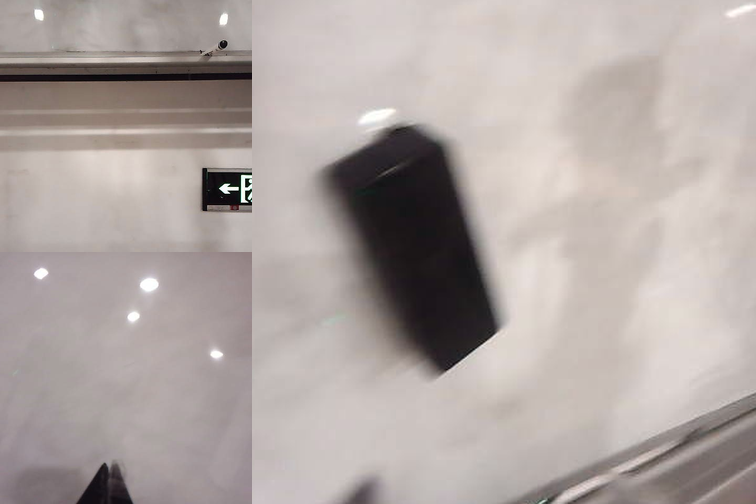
* **depth at the whiteboard @ [677, 217] (cm):** 43.5
* **measured depth of the black eraser @ [413, 245] (cm):** 25.8
* **nearer to lens (point [449, 448] / point [548, 457]):** point [449, 448]
* **the whiteboard @ [677, 217] → the black eraser @ [413, 245] length (cm):** 24.8
* **farther from lens, point [551, 139] or point [580, 468]:** point [580, 468]
* **point [546, 227] distance from viewpoint (cm):** 35.3
